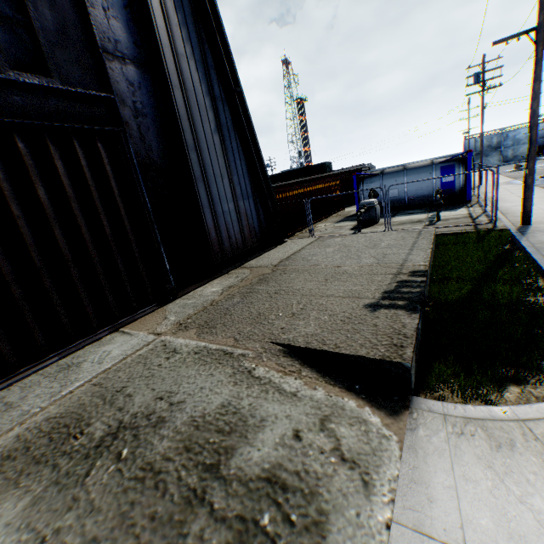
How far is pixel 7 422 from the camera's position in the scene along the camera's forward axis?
12.3 feet

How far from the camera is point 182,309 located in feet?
22.0

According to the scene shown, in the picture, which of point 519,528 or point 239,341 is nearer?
point 519,528

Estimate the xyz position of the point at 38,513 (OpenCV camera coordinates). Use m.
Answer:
(-2.08, 2.15, 2.42)

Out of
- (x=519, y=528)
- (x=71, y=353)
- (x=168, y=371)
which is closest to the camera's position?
(x=519, y=528)

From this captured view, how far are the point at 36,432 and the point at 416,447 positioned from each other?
4.56m

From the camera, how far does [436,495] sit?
242 centimetres

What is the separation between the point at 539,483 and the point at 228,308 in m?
5.16

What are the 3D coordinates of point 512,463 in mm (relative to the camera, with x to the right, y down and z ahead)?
(2250, 1796, 2549)

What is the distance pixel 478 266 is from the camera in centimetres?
723

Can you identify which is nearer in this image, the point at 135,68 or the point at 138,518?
the point at 138,518

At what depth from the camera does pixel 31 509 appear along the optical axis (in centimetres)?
247

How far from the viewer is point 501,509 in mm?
2240

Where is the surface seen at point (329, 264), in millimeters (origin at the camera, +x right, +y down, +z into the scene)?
(1683, -212, 7980)

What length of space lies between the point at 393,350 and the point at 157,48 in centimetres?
924

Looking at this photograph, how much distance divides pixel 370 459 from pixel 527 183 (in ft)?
37.4

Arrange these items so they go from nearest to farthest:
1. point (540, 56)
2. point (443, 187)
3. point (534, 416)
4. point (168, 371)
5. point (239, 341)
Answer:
point (534, 416), point (168, 371), point (239, 341), point (540, 56), point (443, 187)

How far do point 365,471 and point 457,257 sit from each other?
7352 mm

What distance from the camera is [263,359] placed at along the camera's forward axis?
4.13 m

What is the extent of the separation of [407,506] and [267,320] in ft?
10.9

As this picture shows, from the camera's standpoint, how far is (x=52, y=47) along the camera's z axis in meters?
5.36

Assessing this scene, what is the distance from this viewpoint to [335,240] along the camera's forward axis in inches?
437

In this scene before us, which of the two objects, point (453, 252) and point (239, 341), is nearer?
point (239, 341)
